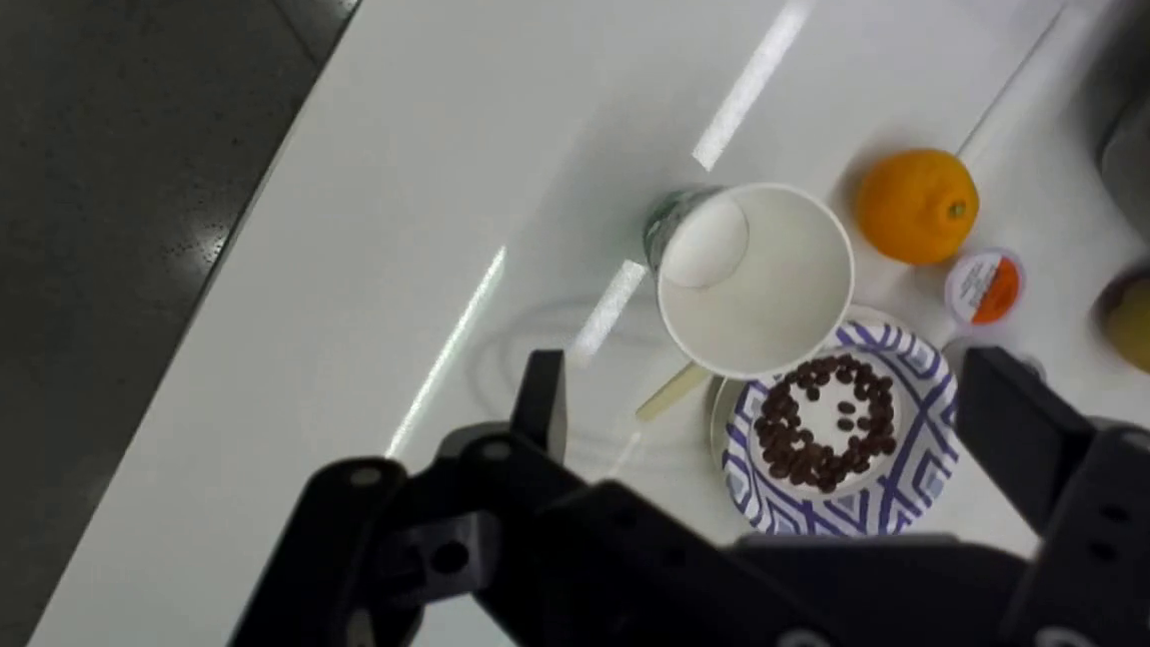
Edge to edge, how wide is the small pod?
About 5 centimeters.
What is the distance between the camera and the pale handle?
About 45 centimeters.
How far away from the viewer does the blue-and-white patterned bowl sit?
About 46 centimeters.
